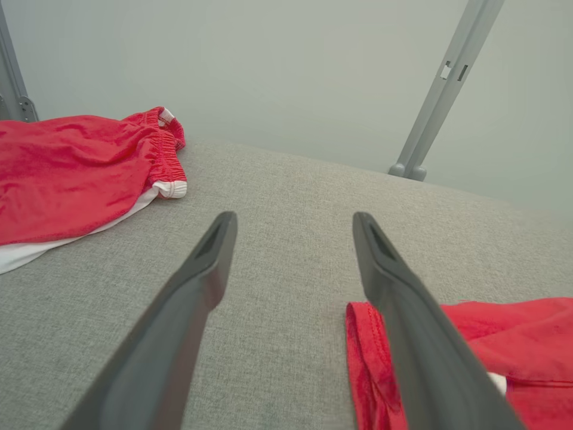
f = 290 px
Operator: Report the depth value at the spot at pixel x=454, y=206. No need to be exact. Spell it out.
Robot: fifteen inches
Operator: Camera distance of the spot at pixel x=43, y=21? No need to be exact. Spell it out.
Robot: twenty-one inches
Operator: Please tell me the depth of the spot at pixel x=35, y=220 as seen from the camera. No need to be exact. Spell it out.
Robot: nine inches
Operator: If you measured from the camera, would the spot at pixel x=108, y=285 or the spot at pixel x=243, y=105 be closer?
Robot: the spot at pixel x=108, y=285
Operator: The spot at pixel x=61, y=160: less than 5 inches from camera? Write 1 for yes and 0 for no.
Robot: 0
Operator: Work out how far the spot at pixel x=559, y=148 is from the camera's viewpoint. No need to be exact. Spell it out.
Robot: twenty-eight inches
